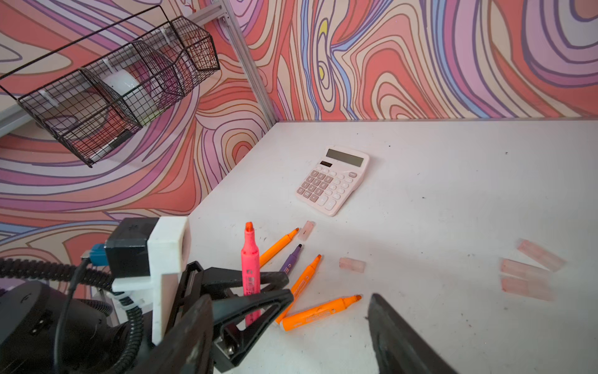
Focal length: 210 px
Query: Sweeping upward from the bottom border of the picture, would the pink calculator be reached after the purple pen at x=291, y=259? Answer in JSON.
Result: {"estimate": "yes"}
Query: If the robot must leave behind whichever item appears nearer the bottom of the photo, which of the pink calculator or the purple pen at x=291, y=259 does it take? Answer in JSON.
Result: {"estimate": "the pink calculator"}
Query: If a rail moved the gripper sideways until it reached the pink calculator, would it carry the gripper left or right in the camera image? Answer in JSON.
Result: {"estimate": "right"}
